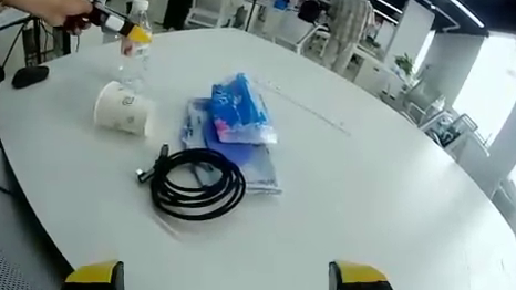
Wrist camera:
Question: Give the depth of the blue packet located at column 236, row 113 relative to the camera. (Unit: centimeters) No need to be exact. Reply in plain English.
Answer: The distance from the camera to the blue packet located at column 236, row 113 is 36 cm.

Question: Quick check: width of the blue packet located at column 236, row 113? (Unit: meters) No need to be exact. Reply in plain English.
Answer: The breadth of the blue packet located at column 236, row 113 is about 0.09 m.

